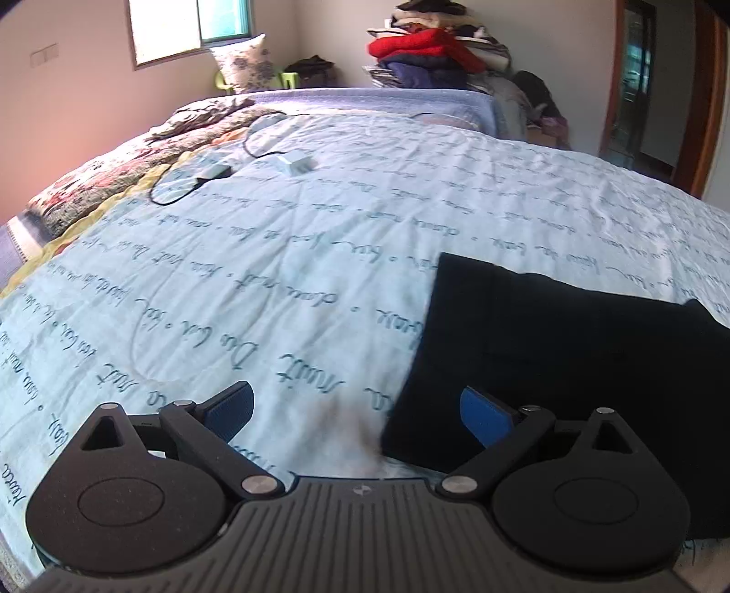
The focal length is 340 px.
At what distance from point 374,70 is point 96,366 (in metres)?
2.05

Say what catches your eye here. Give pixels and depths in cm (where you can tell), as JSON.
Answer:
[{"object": "black cable", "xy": [197, 186]}, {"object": "pale blue bedspread", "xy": [297, 256], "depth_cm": 30.0}, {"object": "small white box", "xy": [294, 163], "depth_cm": 46.9}, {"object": "floral quilt", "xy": [114, 169], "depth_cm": 72.5}]

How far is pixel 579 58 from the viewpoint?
4.988ft

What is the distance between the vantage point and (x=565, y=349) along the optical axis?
202 millimetres

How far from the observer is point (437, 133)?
0.62 m

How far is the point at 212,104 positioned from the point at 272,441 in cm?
126.5

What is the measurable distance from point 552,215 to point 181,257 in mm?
420

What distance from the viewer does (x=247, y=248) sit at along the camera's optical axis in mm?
312

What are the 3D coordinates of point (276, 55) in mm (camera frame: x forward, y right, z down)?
(2160, -694, -2052)

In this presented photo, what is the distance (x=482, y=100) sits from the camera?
98.1 centimetres

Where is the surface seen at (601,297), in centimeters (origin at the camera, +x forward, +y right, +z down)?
(23.3, 20.1, -0.7)

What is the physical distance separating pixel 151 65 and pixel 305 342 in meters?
2.23

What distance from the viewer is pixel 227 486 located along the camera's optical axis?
0.06 metres

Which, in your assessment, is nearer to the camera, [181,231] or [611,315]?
[611,315]

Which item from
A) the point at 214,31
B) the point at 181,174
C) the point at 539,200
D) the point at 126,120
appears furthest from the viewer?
the point at 214,31

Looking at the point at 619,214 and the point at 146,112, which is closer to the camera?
the point at 619,214

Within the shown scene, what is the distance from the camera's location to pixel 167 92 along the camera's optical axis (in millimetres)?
1542

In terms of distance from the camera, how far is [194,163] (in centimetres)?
59.3
